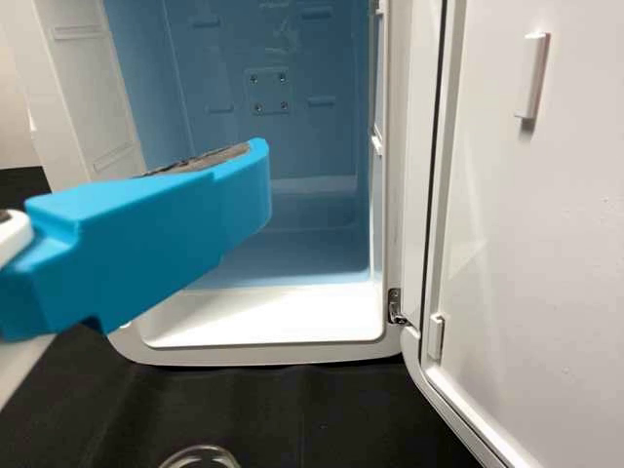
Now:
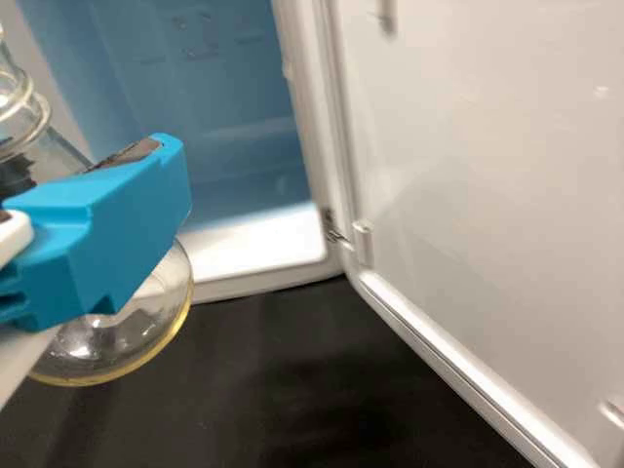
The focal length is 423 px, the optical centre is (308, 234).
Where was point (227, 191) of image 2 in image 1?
[274, 247]
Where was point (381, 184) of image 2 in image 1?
[475, 277]
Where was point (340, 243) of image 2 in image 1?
[402, 326]
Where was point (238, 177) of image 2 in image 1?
[285, 234]
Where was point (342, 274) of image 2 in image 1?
[397, 357]
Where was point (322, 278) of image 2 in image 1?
[371, 358]
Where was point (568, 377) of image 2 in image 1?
out of view
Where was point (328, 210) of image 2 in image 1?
[394, 288]
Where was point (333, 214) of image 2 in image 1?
[399, 294]
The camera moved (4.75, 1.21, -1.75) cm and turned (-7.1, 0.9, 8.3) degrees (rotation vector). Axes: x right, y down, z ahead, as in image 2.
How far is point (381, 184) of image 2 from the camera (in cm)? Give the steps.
Match in image 1: (475, 277)
Lens distortion: small
With the camera's turn undone = (475, 277) rotated by (7.1, -0.9, -8.3) degrees = (468, 201)
Parallax in x = 468 - 381 = 87 px
Pixels from centre = 468 - 308 = 160 px
Depth = (focal length * move right - pixels from centre * move ahead) / parallax = (423 * 4.75 - 160 * (-1.75)) / 87 = (2009.25 - (-280)) / 87 = 2289.25 / 87 = 26.3 cm
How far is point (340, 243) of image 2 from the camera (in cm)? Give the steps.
Match in image 1: (402, 326)
Lens distortion: small
With the camera's turn undone = (402, 326) rotated by (7.1, -0.9, -8.3) degrees = (402, 259)
Parallax in x = 402 - 340 = 62 px
Pixels from centre = 402 - 308 = 94 px
Depth = (focal length * move right - pixels from centre * move ahead) / parallax = (423 * 4.75 - 94 * (-1.75)) / 62 = (2009.25 - (-164.5)) / 62 = 2173.75 / 62 = 35.1 cm
